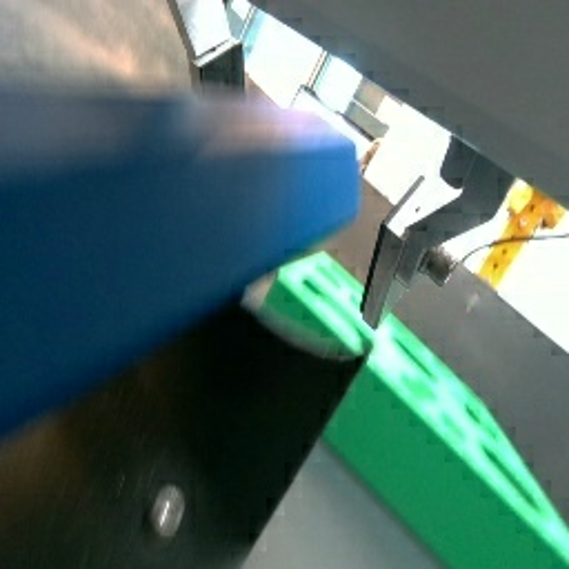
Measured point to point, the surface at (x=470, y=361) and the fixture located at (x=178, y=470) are 458 mm apart.
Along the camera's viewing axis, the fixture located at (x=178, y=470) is 124 mm out.
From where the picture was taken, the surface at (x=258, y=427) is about 120 mm away.
